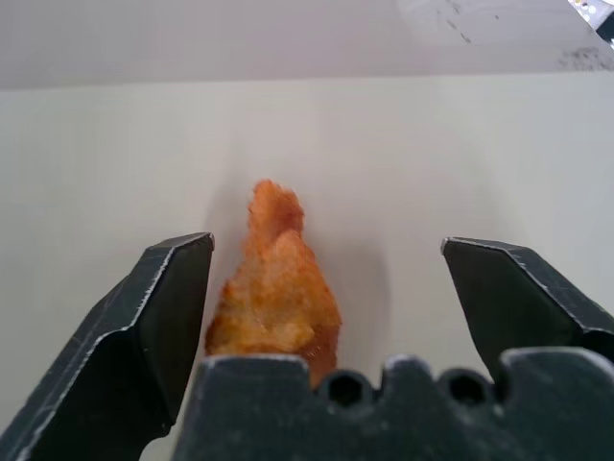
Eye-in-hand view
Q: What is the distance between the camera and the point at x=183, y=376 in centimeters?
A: I'd say 7.7 cm.
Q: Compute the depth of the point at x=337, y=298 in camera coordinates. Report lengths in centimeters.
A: I'd estimate 10.8 cm.
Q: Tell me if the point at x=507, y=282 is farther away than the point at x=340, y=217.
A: no
